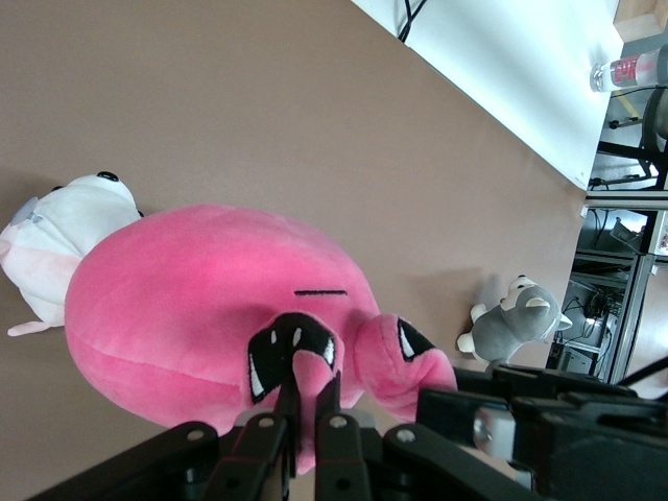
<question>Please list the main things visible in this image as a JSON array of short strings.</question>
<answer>["pink plush toy", "white plush toy", "grey and white plush toy", "black gripper", "clear bottle", "black cables", "brown surface", "white surface"]</answer>
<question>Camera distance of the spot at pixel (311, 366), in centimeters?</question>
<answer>14.5 cm.</answer>
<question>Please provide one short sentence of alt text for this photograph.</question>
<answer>A black robotic gripper reaches towards a pink plush toy, with two other soft toys resting nearby on a brown surface.</answer>
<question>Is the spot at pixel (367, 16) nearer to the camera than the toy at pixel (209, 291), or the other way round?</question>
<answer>The toy at pixel (209, 291).</answer>
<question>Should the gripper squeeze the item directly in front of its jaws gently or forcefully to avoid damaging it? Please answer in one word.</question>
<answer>Gently</answer>
